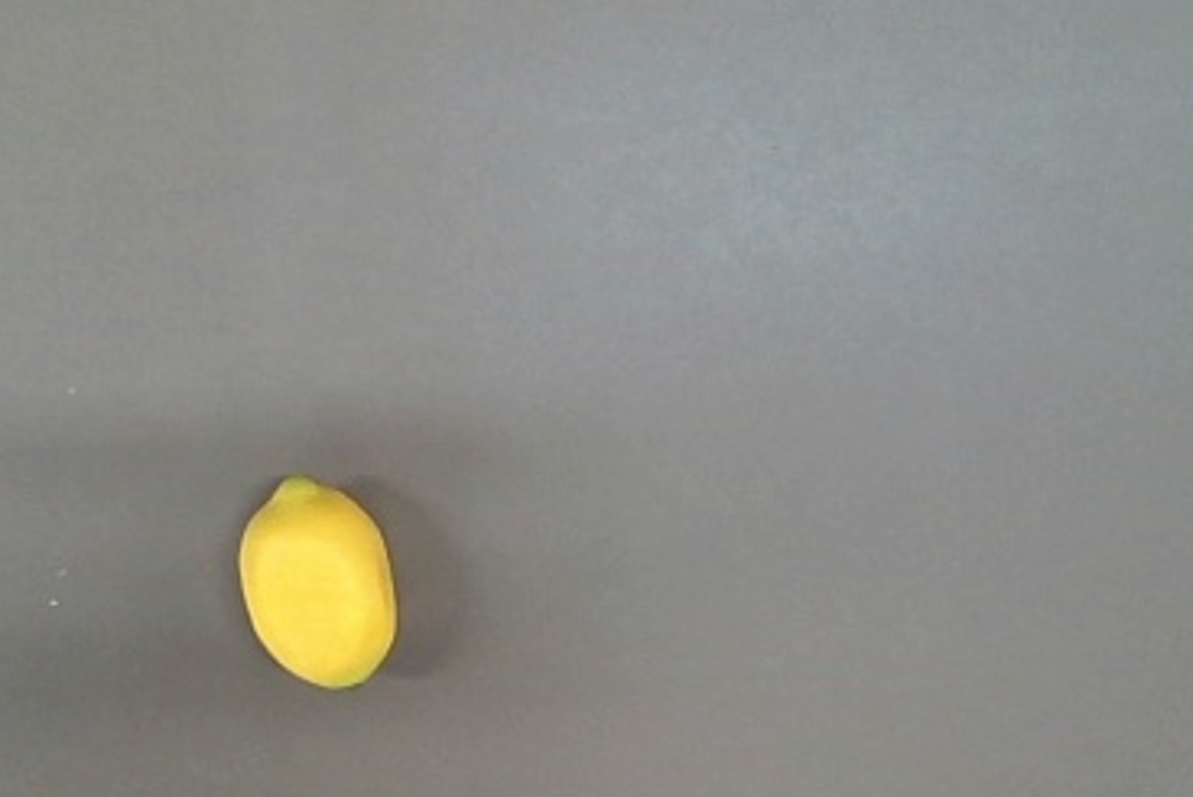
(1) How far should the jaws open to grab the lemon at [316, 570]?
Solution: 0.061 metres
